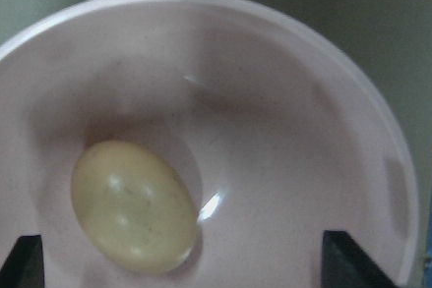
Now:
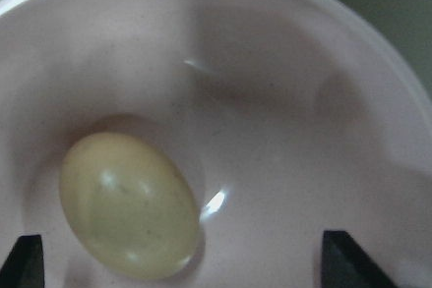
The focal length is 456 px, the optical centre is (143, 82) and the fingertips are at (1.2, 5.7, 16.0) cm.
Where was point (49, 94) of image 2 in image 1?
[62, 106]
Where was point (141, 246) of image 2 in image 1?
[143, 242]
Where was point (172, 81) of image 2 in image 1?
[172, 94]
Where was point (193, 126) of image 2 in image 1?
[191, 134]
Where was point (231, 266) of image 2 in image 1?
[227, 263]
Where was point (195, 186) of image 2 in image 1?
[193, 189]
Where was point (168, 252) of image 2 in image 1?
[168, 248]
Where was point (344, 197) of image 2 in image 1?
[327, 198]
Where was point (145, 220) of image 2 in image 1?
[147, 219]
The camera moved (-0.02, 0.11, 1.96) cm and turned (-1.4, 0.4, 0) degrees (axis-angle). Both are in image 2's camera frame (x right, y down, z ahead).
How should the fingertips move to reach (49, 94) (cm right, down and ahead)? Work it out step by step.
In image 1: (62, 106)
Lens distortion: small
Without the rotation = (62, 106) rotated by (1.4, -0.4, 0) degrees = (59, 95)
Parallax in x = 59 - 49 = 10 px
Pixels from centre = 59 - 143 = -84 px
Depth = (focal length * move right - pixels from centre * move ahead) / parallax = (456 * (-0.02) - (-84) * 1.96) / 10 = (-9.12 - (-164.64)) / 10 = 155.52 / 10 = 15.6 cm
Right of the camera = (x - centre x) * depth / focal length = (49 - 143) * 15.6 / 456 = -3.2 cm
Down from the camera = (y - centre y) * depth / focal length = (94 - 82) * 15.6 / 456 = 0.4 cm
From the fingertips = (right, down, depth) - fingertips = (-3.2, 0.4, 15.6) - (1.2, 5.7, 16.0) = (-4.4, -5.3, -0.4) cm
Between the fingers? no
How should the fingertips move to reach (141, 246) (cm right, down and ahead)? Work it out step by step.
In image 1: (143, 242)
Lens distortion: small
Without the rotation = (143, 242) rotated by (1.4, -0.4, 0) degrees = (140, 230)
Parallax in y = 230 - 246 = -16 px
Pixels from centre = 230 - 82 = 148 px
Depth = (focal length * move down - pixels from centre * move ahead) / parallax = (456 * 0.11 - 148 * 1.96) / (-16) = (50.16 - 290.08) / (-16) = -239.92 / (-16) = 15.0 cm
Right of the camera = (x - centre x) * depth / focal length = (141 - 143) * 15.0 / 456 = -0.1 cm
Down from the camera = (y - centre y) * depth / focal length = (246 - 82) * 15.0 / 456 = 5.4 cm
From the fingertips = (right, down, depth) - fingertips = (-0.1, 5.4, 15.0) - (1.2, 5.7, 16.0) = (-1.3, -0.3, -1.0) cm
Between the fingers? yes
